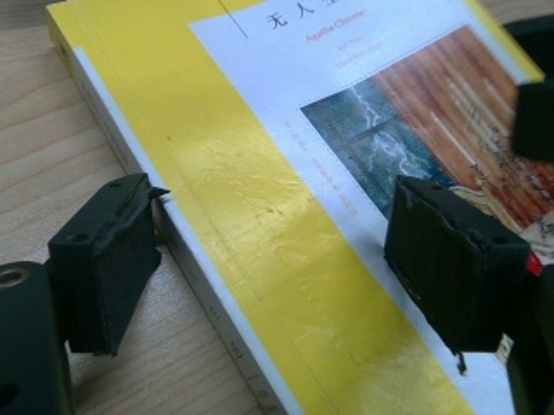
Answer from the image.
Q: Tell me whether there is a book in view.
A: Yes, there is.
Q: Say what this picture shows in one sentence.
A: A paperback book with a yellow and white cover lies on a wooden surface, with black gripper fingers on either side of the view.
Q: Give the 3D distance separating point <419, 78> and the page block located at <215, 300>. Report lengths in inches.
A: 4.3
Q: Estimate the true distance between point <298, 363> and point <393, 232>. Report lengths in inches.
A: 1.6
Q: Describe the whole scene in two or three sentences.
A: A book with a glossy yellow and white cover lies at an angle on a light wood-grain surface. Its cover has Chinese characters, an author's name in orange print and a picture in blue-green and reddish-brown tones. Black gripper fingers reach in from the left and right.
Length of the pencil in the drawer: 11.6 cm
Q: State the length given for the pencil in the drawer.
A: The pencil in the drawer is 11.6 cm long.
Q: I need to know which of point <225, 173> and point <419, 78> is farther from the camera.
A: point <419, 78>
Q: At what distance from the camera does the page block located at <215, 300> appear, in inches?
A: 3.5
